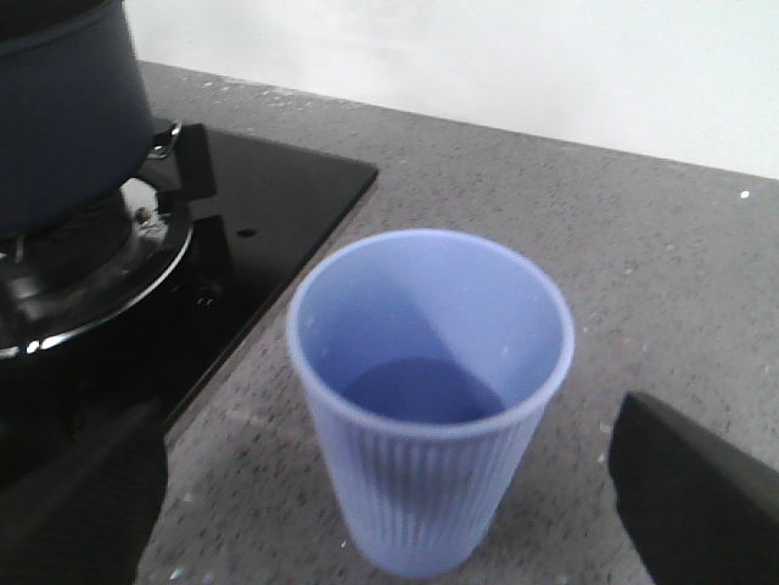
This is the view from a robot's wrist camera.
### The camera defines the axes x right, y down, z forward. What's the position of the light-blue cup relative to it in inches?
[0.6, 0.8, 8.9]

